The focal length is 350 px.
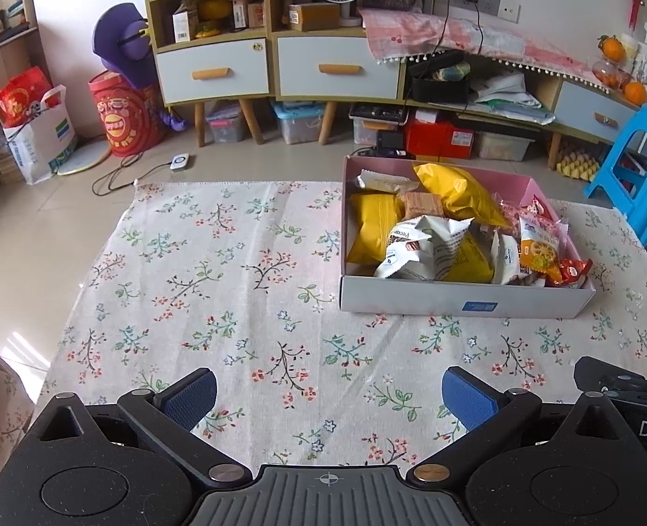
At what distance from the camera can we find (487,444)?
64mm

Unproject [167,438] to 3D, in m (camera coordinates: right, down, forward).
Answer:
(-0.036, 0.040, 0.067)

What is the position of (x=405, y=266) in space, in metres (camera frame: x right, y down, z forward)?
(0.063, 0.002, 0.265)

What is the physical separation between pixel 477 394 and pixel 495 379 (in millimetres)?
192

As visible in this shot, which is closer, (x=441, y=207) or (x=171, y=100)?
(x=441, y=207)

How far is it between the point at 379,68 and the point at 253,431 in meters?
1.021

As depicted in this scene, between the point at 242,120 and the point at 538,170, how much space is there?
1.116 metres

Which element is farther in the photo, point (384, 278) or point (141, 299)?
point (141, 299)

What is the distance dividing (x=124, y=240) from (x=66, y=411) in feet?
1.226

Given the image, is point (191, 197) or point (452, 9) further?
point (452, 9)

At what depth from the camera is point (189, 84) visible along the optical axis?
977 mm

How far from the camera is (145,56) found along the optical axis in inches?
37.03

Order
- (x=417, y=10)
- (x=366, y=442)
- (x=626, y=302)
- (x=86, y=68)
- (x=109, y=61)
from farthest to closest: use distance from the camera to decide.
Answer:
(x=86, y=68)
(x=417, y=10)
(x=109, y=61)
(x=626, y=302)
(x=366, y=442)

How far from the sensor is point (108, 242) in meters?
0.389

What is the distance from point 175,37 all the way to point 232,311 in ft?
3.397

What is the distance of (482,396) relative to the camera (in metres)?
0.097

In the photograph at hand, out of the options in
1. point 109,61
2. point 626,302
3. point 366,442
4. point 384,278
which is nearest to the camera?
point 366,442

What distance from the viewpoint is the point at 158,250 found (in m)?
0.377

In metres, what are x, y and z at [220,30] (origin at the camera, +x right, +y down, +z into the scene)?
(-0.344, -0.778, 0.940)

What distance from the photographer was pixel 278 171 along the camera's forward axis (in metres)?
1.083

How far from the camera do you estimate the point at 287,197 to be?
435 mm

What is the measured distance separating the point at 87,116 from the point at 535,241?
1747 mm

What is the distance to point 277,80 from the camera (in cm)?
98.3
